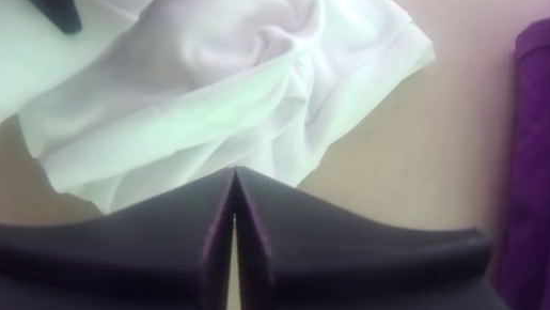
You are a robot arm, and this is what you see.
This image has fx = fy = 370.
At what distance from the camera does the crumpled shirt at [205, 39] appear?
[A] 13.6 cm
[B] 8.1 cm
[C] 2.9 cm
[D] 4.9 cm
[A] 13.6 cm

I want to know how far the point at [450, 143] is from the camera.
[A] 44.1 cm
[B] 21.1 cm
[B] 21.1 cm

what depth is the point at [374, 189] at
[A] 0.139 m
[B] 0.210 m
[B] 0.210 m

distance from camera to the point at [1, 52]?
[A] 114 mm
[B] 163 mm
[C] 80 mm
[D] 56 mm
[A] 114 mm

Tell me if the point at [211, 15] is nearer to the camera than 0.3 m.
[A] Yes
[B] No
[A] Yes

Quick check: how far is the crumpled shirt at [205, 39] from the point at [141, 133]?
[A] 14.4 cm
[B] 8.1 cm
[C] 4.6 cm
[C] 4.6 cm

